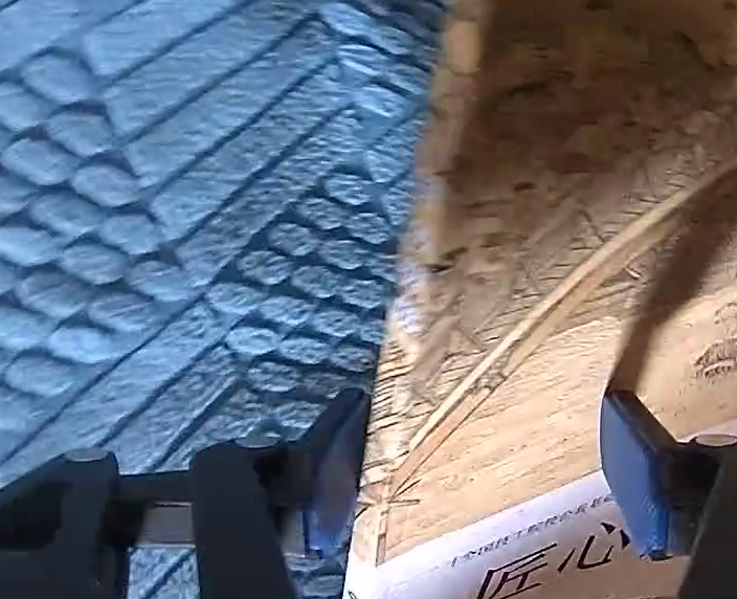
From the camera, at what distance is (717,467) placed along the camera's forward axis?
92 millimetres

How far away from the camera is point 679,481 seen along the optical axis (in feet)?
0.322

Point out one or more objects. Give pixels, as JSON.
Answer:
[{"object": "tan book", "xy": [666, 228]}]

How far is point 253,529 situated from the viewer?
8.1cm

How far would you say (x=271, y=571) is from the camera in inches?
2.89

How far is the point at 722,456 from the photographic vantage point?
92 mm
